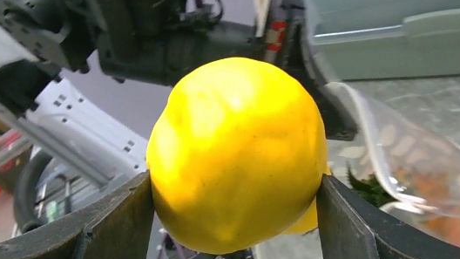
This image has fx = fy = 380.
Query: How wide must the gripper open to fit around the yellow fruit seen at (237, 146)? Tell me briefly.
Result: About 61 mm across.
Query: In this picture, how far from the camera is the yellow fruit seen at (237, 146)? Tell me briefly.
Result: 114 mm from the camera.
